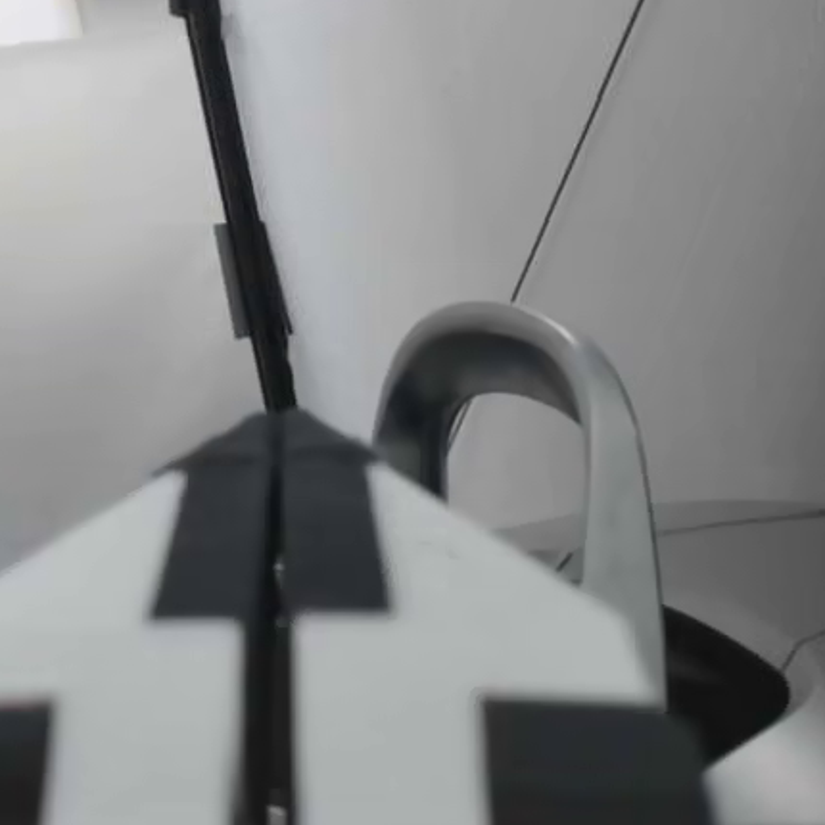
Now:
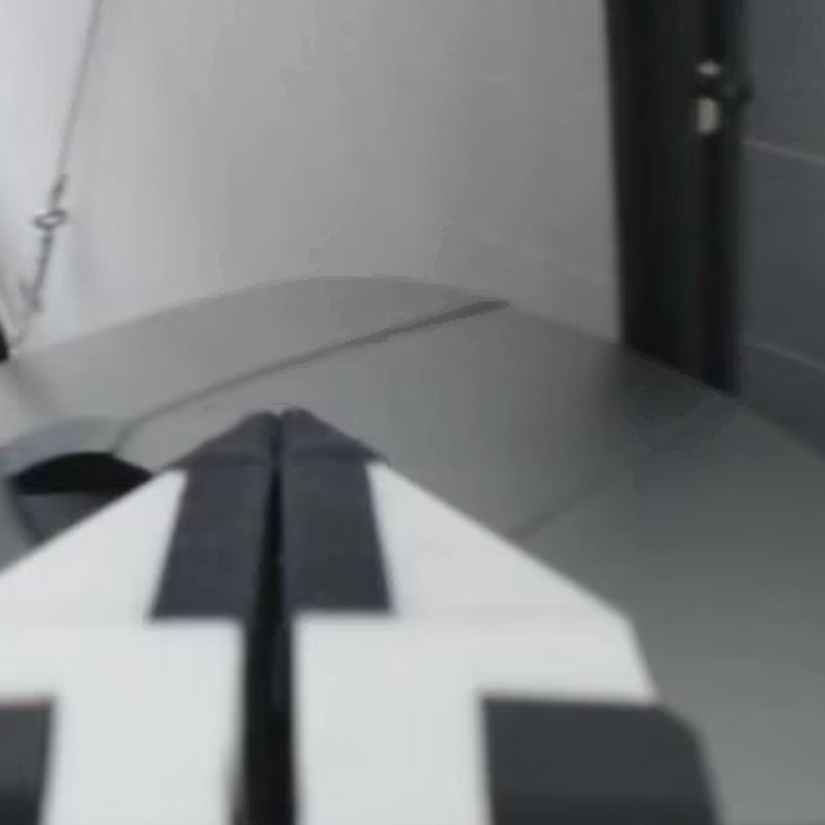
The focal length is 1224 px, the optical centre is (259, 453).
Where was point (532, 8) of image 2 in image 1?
out of view
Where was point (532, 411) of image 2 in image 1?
out of view
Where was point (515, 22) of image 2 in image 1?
out of view
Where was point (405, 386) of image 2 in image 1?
[757, 543]
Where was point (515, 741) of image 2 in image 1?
on the gripper
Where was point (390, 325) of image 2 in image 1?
[739, 516]
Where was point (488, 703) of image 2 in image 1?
on the gripper
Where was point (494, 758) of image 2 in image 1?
on the gripper
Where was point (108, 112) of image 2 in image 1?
[472, 429]
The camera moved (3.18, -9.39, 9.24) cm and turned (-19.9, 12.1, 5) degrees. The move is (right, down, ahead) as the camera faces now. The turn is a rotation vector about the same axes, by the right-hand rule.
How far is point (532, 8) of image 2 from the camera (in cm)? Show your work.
Same point in image 1: out of view, so can't triangulate
Depth by eye ~ 29.9 cm
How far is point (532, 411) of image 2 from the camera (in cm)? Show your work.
Same point in image 1: out of view, so can't triangulate
Depth by eye ~ 25.2 cm
